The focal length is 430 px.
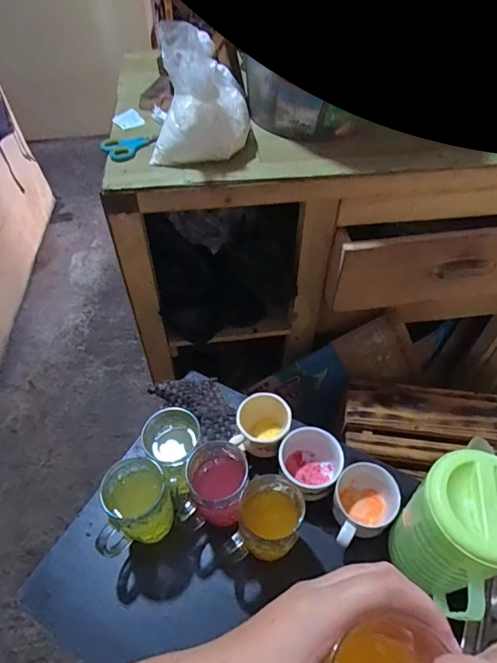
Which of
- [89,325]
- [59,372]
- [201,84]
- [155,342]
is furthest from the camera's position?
[89,325]

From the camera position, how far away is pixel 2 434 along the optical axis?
142.3 centimetres

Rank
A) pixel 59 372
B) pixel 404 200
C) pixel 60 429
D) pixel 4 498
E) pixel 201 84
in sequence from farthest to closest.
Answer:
pixel 59 372, pixel 60 429, pixel 4 498, pixel 404 200, pixel 201 84

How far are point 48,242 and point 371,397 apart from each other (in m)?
1.850

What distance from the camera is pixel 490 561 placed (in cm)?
39.1

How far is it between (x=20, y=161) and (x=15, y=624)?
5.412ft

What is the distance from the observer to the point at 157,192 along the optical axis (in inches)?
23.60

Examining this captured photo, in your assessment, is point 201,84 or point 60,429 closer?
point 201,84

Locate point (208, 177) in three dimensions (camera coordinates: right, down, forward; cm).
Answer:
(-5.5, -21.1, 59.4)

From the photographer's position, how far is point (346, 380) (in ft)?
2.783

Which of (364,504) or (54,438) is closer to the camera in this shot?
(364,504)

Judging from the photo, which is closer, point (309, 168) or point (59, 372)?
point (309, 168)

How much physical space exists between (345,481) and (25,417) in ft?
4.062

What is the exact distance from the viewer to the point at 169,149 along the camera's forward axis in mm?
601

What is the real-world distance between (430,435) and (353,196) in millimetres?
453

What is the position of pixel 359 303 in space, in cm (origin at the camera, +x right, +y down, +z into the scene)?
(18.9, -4.7, 74.3)

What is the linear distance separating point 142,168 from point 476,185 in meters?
0.496

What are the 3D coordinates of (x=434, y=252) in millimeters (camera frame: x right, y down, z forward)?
(295, -124, 687)

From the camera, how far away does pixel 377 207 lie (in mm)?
664

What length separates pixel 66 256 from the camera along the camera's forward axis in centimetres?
199.9

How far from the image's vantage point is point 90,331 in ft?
5.729

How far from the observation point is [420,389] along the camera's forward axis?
0.848 meters

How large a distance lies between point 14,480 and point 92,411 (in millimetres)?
295
